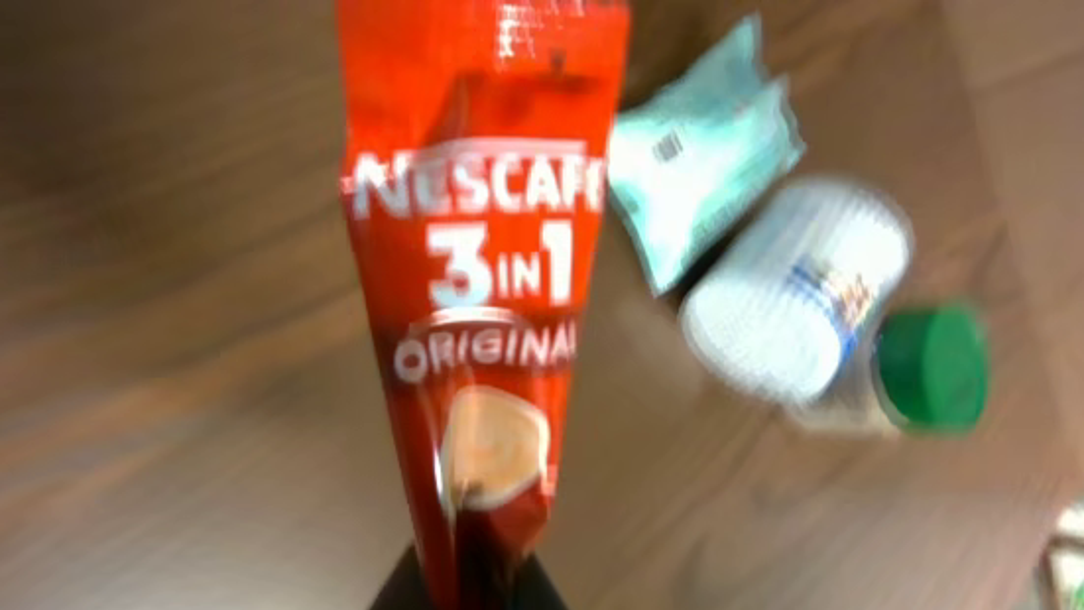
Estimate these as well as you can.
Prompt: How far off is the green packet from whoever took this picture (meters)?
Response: 0.309 meters

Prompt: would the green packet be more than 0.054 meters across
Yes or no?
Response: yes

